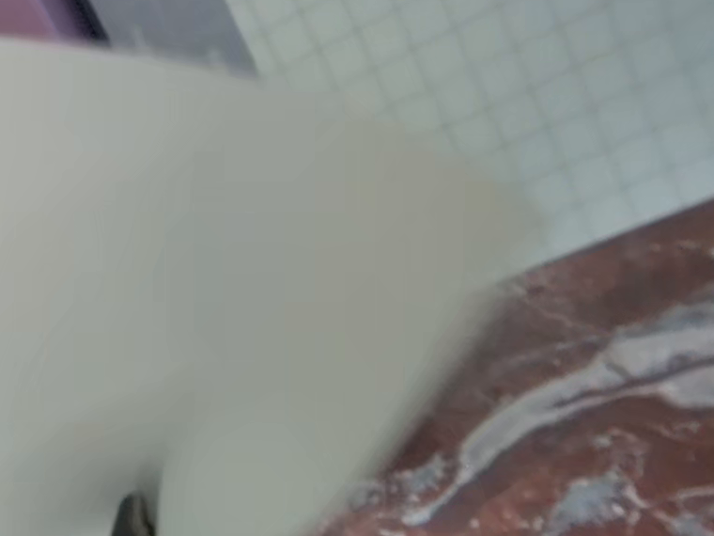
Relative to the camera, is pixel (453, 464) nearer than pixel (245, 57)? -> no
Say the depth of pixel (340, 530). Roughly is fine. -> ~12 centimetres
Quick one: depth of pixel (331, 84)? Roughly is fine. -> ~9 centimetres
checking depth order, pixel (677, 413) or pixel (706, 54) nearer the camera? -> pixel (706, 54)
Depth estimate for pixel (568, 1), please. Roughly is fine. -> ~9 centimetres
